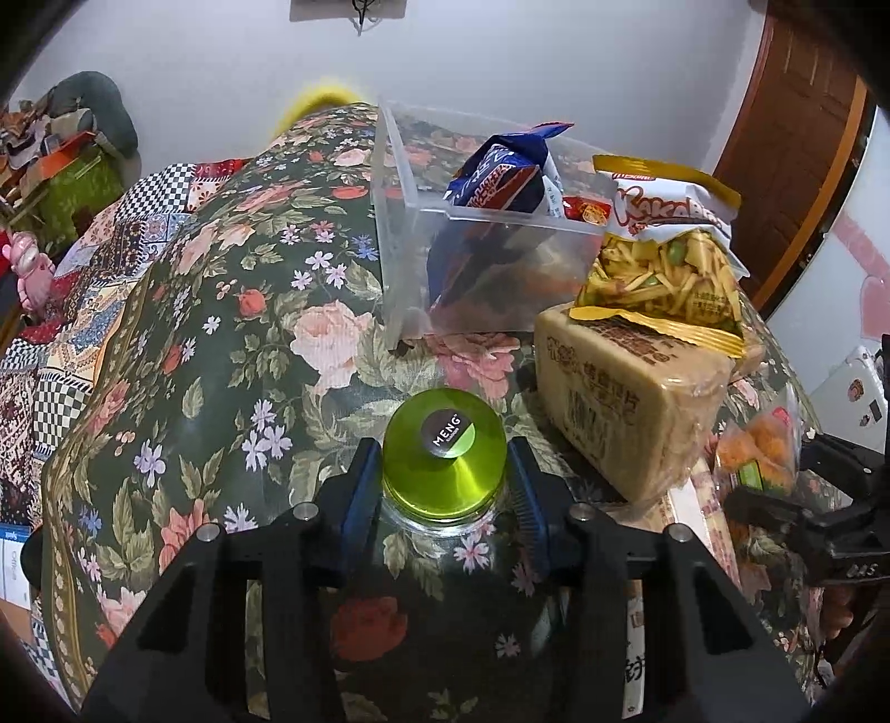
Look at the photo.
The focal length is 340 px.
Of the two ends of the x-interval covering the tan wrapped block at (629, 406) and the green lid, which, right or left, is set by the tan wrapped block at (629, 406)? Right
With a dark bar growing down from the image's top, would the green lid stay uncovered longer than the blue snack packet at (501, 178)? Yes
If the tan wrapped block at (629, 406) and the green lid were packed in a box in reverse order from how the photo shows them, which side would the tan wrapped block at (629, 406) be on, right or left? Left
